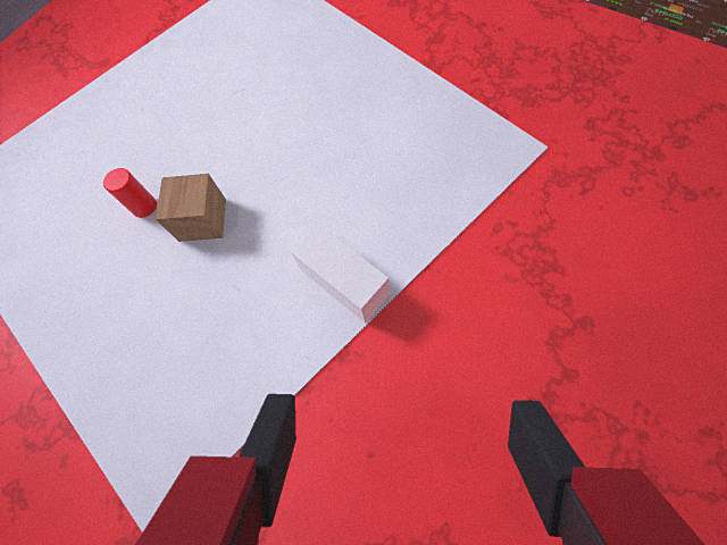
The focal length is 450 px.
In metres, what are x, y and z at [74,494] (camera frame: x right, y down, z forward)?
(-0.172, 0.132, 0.270)

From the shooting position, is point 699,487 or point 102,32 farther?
point 102,32

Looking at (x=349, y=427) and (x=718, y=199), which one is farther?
(x=718, y=199)

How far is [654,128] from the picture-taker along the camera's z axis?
1.097 feet

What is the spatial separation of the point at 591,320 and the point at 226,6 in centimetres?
41.3

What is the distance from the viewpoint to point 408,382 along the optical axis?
27.9cm

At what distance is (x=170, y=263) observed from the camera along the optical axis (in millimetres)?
323

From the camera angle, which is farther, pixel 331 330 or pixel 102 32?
pixel 102 32

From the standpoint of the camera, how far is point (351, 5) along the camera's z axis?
1.353ft

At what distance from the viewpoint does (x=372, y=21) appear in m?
0.402

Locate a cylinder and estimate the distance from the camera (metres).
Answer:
(130, 192), 0.313 metres

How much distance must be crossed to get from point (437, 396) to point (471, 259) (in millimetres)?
94

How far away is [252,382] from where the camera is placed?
286 millimetres

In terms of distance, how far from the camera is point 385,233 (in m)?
0.318

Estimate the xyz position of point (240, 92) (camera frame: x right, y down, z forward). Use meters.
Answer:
(-0.103, -0.151, 0.381)

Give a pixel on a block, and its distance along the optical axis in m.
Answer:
[342,273], 0.276 m

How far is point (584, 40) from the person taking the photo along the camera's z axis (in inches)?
14.68

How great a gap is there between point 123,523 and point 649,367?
0.322 metres

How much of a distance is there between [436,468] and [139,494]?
0.174 m
